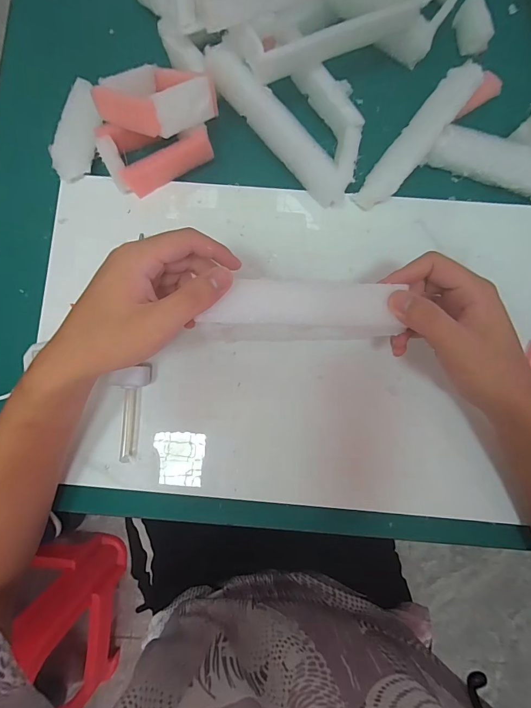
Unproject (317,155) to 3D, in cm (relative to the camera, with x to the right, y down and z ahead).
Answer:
(4.8, -18.2, 31.9)

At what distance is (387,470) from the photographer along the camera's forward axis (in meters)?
0.33

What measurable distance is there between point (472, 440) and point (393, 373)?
0.10 metres

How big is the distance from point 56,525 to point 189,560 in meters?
0.71

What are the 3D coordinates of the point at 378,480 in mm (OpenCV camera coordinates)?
(103, 116, 323)

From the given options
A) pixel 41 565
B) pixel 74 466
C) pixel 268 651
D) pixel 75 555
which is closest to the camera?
pixel 268 651

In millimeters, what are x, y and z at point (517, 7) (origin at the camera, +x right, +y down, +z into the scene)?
(267, -367, 370)

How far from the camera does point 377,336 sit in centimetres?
32.4

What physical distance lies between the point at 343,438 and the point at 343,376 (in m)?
0.06

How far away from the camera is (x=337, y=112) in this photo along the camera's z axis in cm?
33.1

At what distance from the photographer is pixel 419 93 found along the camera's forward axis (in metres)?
0.36

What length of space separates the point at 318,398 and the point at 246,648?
8.76 inches

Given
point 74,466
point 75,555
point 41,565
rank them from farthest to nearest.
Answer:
1. point 75,555
2. point 41,565
3. point 74,466

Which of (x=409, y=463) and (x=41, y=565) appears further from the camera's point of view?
(x=41, y=565)

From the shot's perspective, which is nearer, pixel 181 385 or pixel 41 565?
pixel 181 385

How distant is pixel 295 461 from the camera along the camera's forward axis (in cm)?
32.6

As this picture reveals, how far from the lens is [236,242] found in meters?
0.34

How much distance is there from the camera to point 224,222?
342 millimetres

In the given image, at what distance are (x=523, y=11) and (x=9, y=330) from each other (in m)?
0.64

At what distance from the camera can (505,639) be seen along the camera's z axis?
1028 millimetres

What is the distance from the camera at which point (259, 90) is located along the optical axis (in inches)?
12.06

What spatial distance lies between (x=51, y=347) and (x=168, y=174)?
0.21 meters
